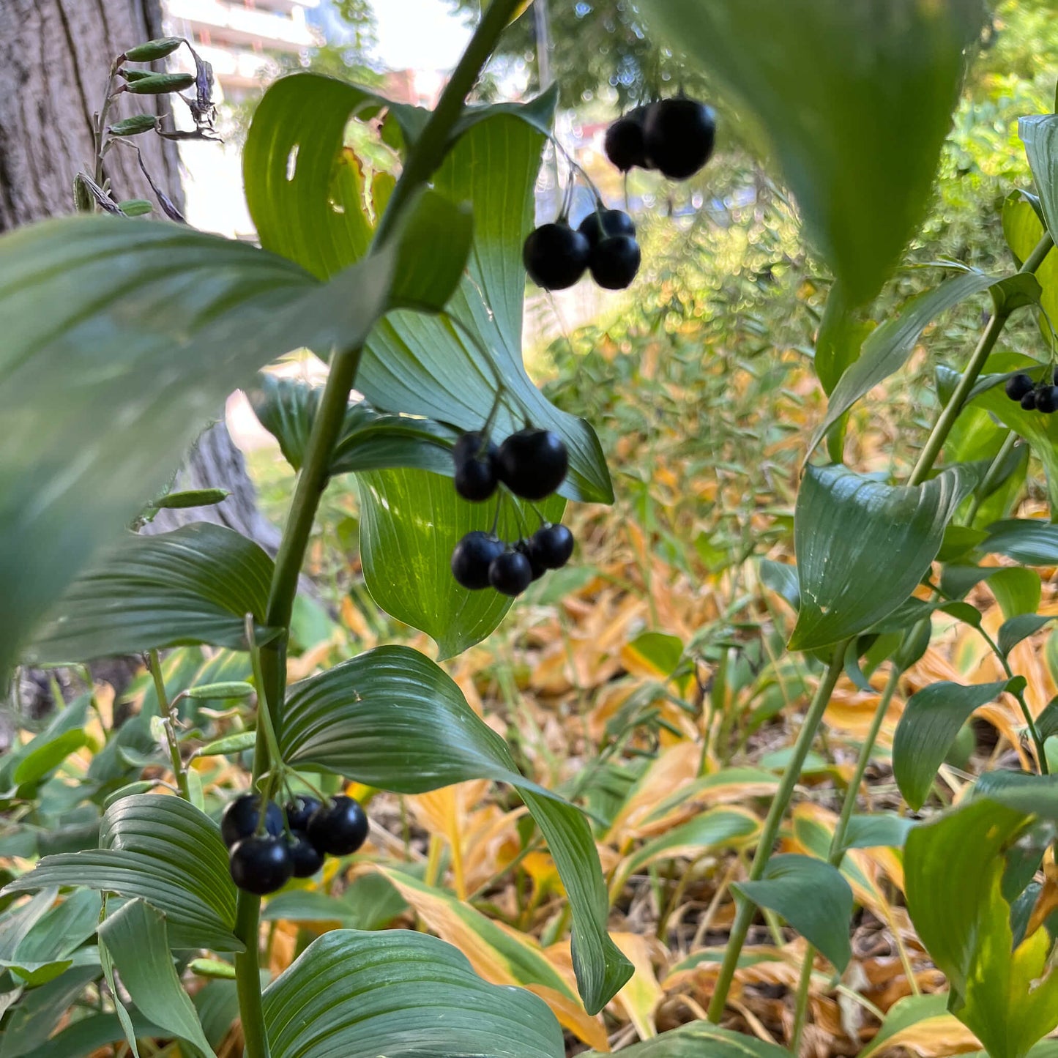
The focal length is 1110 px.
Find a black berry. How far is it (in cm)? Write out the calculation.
Pixel: (679, 135)
Opposite edges: (675, 179), (682, 97)
Span in pixels = √((682 − 675)² + (179 − 97)²) = 82 px
Actual span ≈ 1.1 cm
Distance from the camera = focal length × actual span ÷ span in pixels = 1110 × 1.1 ÷ 82 = 14.9 cm
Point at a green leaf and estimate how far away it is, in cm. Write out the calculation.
Pixel: (482, 293)
Opposite edges: (288, 77), (602, 499)
Span in pixels = √((602 − 288)² + (499 − 77)²) = 526 px
Actual span ≈ 7.8 cm
Distance from the camera = focal length × actual span ÷ span in pixels = 1110 × 7.8 ÷ 526 = 16.5 cm
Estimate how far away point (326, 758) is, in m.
0.160
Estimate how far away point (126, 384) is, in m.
0.106
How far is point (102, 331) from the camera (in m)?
0.111
